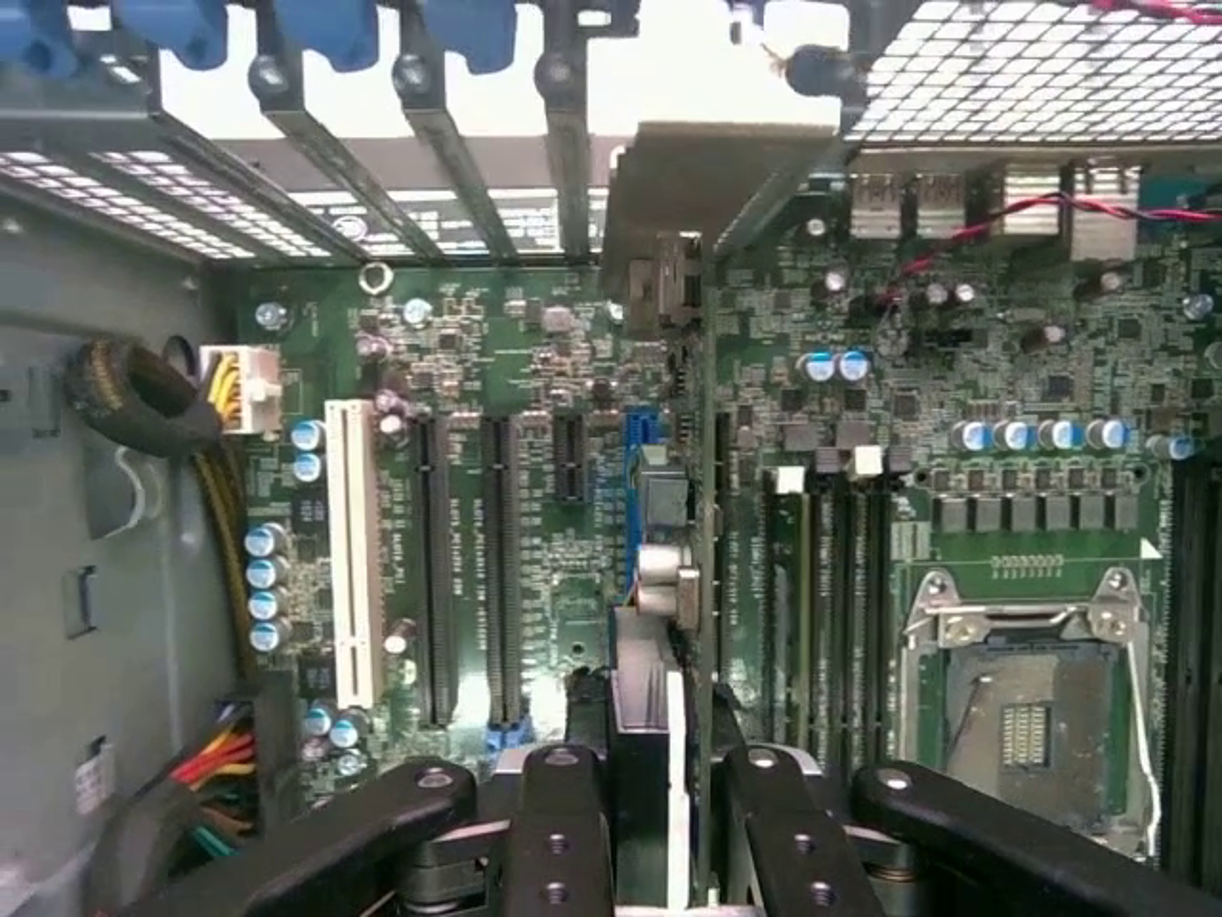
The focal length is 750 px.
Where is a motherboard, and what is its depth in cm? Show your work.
Pixel: (948, 440)
Edge pixels: (249, 505), (1169, 543)
Size in the image = √((1169 − 249)² + (543 − 505)²) = 921 px
Physical size ≈ 27.4 cm
Depth = focal length × physical size / size in the image = 750 × 27.4 / 921 = 22.3 cm
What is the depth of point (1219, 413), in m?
0.219
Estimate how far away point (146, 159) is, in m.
0.123
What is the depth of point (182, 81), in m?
0.106
